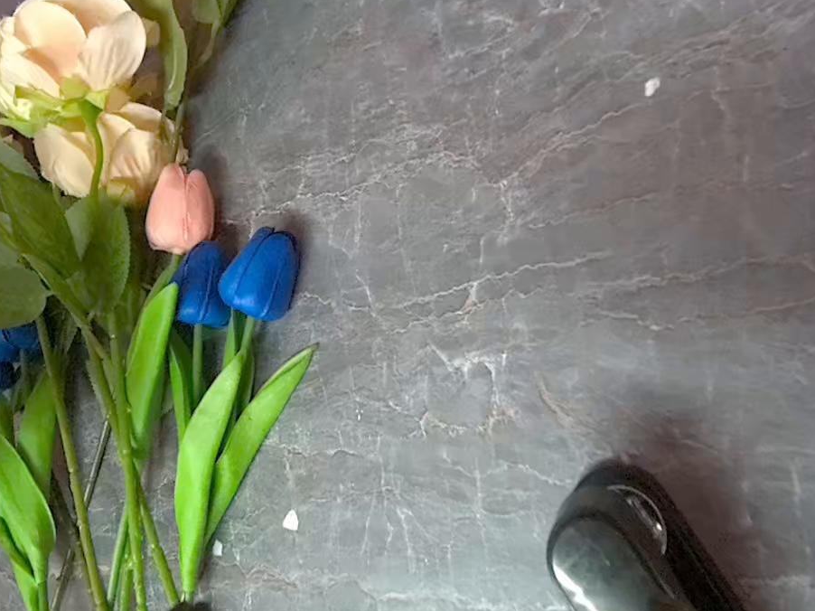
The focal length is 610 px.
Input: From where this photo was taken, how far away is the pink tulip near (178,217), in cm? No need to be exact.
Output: 33 cm.
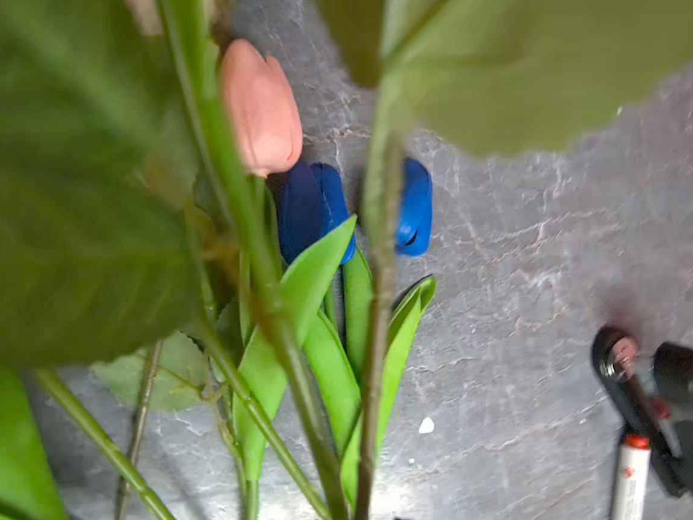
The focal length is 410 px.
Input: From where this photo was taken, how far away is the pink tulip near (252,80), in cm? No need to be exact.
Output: 15 cm.
